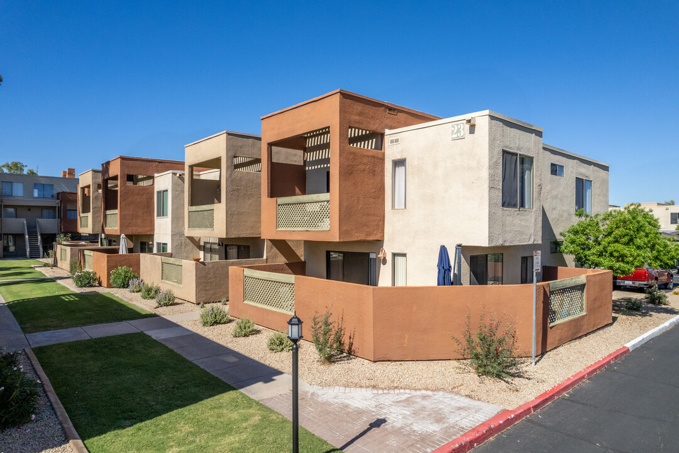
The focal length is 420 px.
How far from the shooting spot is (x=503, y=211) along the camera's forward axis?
11734 millimetres

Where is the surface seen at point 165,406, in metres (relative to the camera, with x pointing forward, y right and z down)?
(7.30, -3.05, 3.14)

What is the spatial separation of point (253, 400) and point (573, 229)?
43.2ft

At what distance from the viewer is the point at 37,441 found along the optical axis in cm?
599

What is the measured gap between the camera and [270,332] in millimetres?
12672

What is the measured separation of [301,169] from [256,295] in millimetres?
6647

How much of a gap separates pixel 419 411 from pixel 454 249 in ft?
18.7

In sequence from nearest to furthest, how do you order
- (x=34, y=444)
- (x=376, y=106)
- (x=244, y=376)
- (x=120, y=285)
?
(x=34, y=444), (x=244, y=376), (x=376, y=106), (x=120, y=285)

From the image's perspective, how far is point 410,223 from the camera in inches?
515

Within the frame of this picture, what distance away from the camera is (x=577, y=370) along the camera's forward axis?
31.1ft

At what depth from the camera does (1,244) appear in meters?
44.0

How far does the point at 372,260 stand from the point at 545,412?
7706mm

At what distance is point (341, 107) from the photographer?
12.4m

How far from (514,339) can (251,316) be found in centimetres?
808

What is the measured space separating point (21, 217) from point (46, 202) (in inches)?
114

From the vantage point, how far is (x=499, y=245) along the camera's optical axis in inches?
458

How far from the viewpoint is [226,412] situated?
7.08 metres

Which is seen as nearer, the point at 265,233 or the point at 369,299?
the point at 369,299

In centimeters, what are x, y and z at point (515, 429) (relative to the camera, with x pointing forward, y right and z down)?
(685, 289, 333)

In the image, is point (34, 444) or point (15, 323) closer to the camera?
point (34, 444)

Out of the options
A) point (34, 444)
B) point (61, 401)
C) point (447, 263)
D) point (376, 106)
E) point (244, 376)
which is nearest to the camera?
point (34, 444)

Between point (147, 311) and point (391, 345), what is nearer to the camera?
point (391, 345)

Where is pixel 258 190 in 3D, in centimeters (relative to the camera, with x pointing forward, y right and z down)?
(1842, -357, -157)
